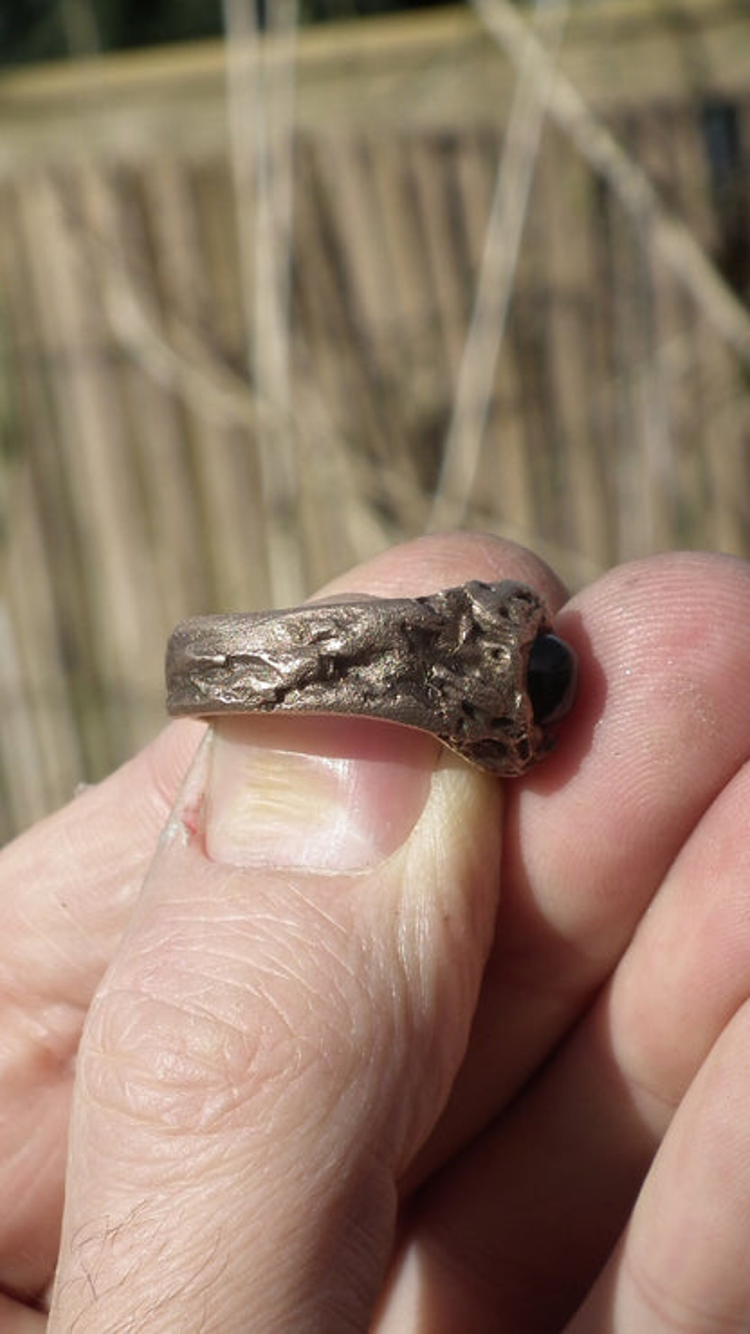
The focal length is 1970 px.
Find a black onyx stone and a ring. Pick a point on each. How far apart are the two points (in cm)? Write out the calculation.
Black onyx stone: pixel (550, 678), depth ≈ 12.5 cm
Ring: pixel (390, 667), depth ≈ 12.0 cm
Offset across the image ≈ 1.0 cm
Depth offset = 12.5 - 12.0 = 0.5 cm
Straight-line distance = √(offset across the image² + depth offset²) = √(1.0² + 0.5²) = 1.1 cm
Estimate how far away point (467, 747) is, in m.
0.122
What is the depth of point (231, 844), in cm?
12.6
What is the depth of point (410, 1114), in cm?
11.9
